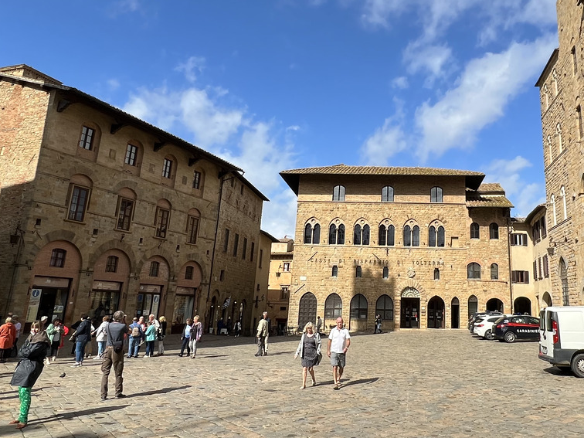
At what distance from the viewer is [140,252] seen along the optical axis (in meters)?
27.7

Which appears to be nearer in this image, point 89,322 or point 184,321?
point 89,322

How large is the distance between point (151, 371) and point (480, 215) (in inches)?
1124

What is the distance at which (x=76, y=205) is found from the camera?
83.0 feet

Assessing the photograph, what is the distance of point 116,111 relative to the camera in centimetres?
2590

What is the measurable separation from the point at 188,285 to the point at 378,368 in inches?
676

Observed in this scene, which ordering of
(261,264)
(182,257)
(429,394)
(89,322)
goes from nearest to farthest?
(429,394)
(89,322)
(182,257)
(261,264)

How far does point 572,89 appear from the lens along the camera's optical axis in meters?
22.5

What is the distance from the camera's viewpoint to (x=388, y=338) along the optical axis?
1184 inches

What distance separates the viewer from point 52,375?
621 inches

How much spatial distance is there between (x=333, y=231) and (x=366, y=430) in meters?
30.3

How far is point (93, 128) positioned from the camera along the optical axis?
26.2 meters

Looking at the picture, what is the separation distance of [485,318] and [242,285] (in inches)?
717

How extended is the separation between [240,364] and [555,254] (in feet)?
58.0

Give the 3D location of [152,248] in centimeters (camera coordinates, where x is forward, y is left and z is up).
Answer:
(2843, 680, -136)

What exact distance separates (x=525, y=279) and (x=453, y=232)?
6746 mm

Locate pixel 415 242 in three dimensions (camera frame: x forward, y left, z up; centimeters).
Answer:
(3693, -948, -169)

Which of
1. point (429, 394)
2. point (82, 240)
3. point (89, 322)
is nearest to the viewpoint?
point (429, 394)

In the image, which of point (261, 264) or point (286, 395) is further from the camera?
point (261, 264)

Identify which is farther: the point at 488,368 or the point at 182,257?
the point at 182,257

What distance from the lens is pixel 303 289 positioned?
3768cm

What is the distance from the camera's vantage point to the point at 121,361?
11.7 metres

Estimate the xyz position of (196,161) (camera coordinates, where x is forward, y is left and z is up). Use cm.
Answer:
(3160, 524, 356)
